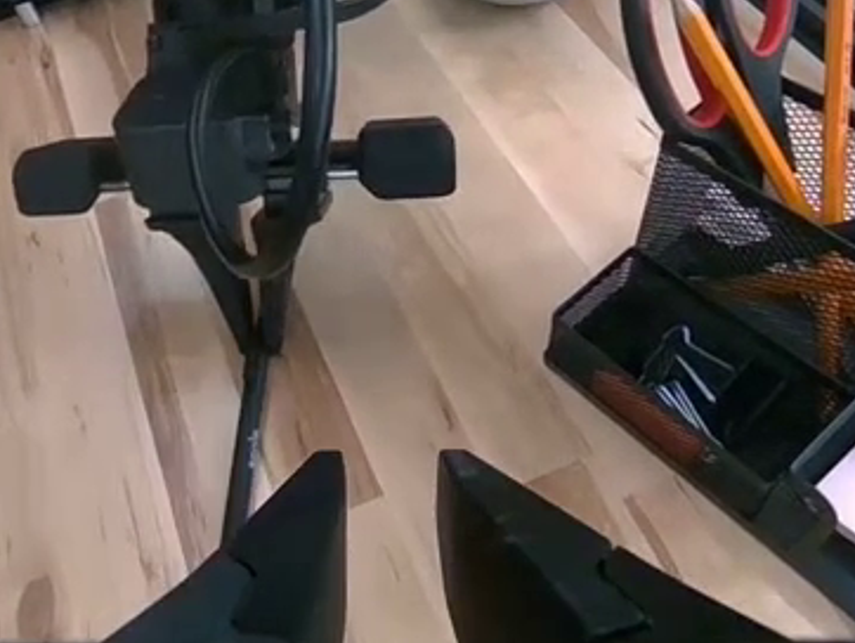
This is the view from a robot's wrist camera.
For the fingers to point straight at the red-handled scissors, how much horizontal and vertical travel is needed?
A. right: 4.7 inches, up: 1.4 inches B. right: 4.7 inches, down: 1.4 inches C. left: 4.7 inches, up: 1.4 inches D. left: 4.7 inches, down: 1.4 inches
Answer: A
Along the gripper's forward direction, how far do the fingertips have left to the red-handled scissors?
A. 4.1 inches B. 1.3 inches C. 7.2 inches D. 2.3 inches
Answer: C
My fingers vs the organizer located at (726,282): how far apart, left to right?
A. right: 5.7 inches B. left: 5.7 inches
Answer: A
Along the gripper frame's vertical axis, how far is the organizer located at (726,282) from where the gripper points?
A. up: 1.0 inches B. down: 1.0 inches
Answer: B
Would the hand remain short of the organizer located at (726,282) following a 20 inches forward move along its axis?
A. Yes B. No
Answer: B
